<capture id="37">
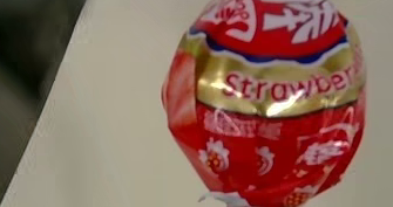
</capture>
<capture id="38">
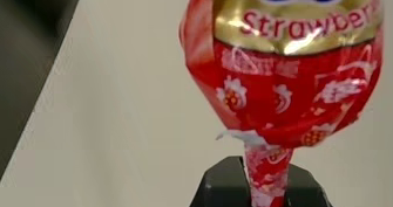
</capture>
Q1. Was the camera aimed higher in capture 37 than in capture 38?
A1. yes

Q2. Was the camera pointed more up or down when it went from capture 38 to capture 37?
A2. up

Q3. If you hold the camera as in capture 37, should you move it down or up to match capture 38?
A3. down

